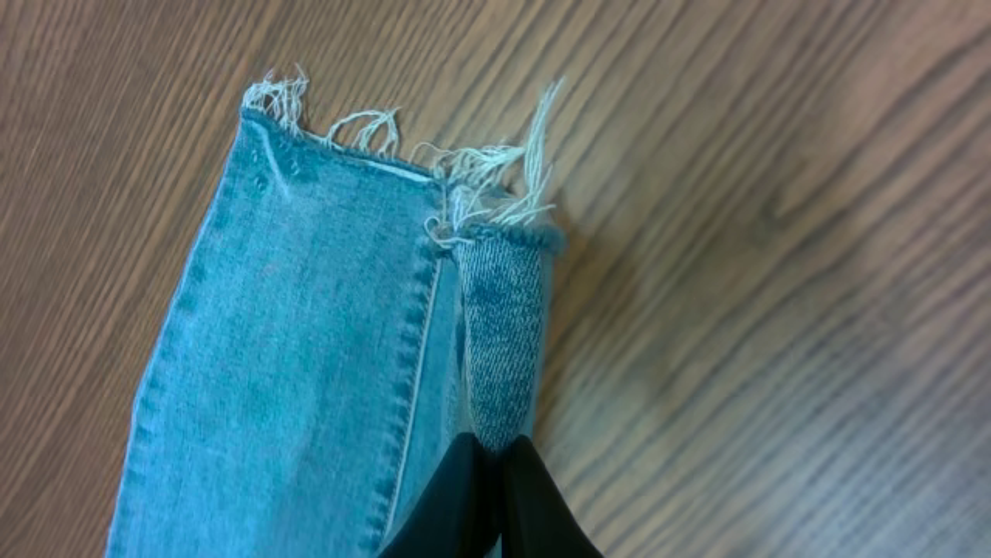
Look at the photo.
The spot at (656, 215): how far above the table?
It's 0.000m up.

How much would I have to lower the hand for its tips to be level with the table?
The drop is 0.106m.

